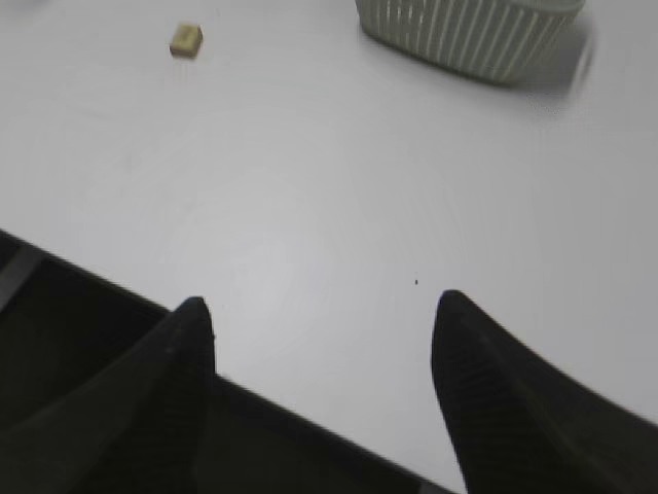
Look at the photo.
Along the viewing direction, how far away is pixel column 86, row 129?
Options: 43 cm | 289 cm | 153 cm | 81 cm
43 cm
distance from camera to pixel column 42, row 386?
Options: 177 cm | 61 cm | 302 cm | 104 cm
104 cm
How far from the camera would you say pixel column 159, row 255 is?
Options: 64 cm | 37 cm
37 cm
